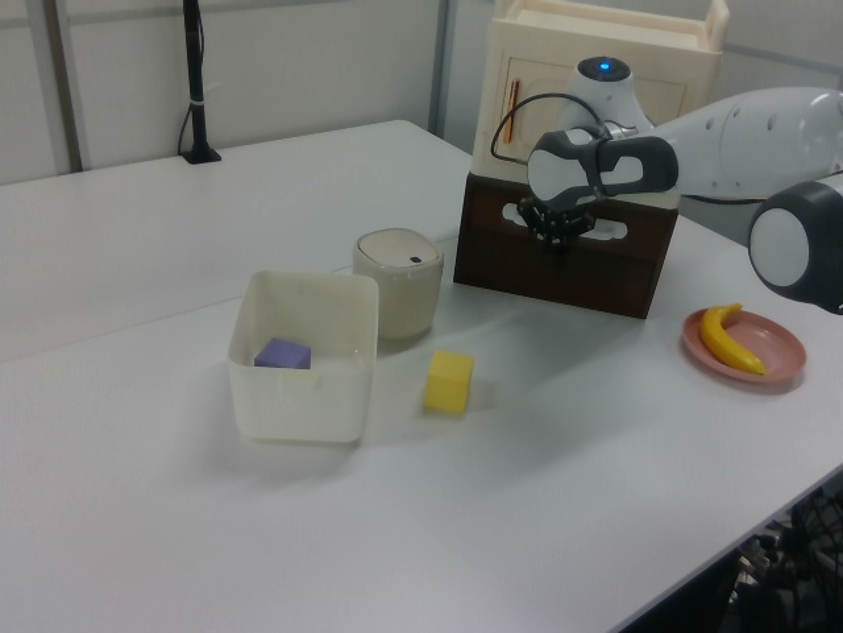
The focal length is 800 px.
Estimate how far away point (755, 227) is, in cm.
71.6
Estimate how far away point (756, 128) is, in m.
0.756
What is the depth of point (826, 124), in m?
0.708
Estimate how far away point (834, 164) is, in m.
0.714
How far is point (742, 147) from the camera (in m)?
0.771
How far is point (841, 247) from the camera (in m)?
0.643
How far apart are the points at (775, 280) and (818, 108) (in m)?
0.162
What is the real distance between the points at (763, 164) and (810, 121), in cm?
5.7
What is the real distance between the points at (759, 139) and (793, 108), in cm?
3.9
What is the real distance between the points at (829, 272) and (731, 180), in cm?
18.3
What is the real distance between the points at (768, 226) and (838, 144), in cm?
10.6
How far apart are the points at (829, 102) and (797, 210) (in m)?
0.124
